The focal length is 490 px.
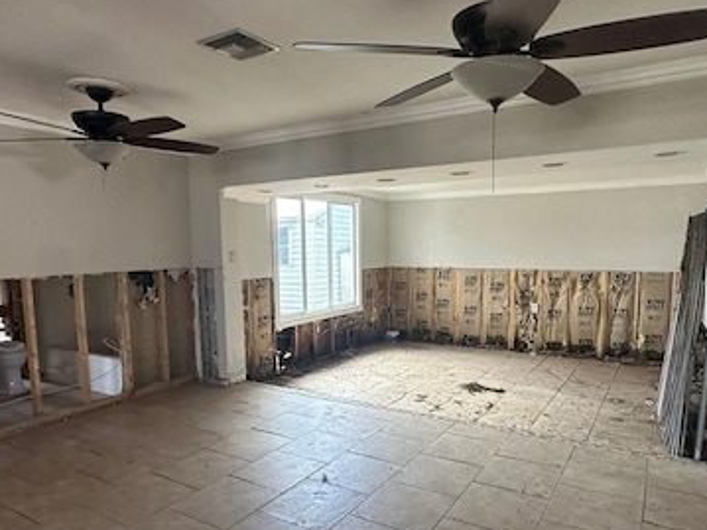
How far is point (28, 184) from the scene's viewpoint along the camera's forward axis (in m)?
4.28

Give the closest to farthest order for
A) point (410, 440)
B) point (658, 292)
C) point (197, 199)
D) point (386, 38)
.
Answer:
point (386, 38)
point (410, 440)
point (197, 199)
point (658, 292)

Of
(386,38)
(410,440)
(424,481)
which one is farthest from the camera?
(410,440)

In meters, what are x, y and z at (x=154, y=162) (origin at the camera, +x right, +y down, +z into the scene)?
(-2.08, -1.04, 5.28)

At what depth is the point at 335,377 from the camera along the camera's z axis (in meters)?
5.98

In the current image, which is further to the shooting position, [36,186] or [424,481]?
[36,186]

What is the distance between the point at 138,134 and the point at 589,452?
3.90 metres

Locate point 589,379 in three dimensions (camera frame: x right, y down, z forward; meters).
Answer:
(2.80, 1.38, 5.69)

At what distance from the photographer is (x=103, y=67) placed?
304cm

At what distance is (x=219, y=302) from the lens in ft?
18.0

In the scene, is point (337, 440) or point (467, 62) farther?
point (337, 440)

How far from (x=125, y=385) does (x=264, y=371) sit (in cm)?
161

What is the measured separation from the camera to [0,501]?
296cm

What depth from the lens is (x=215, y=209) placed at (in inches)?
213

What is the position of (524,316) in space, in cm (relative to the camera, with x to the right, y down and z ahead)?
(260, 81, 737)

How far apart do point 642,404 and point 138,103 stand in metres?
5.21

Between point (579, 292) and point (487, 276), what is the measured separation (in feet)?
4.43

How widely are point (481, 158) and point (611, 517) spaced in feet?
8.32

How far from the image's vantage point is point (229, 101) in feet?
12.2

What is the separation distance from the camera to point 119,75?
3.17 m

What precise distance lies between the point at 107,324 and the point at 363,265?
151 inches

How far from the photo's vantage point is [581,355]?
6.87m

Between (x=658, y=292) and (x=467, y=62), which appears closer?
(x=467, y=62)
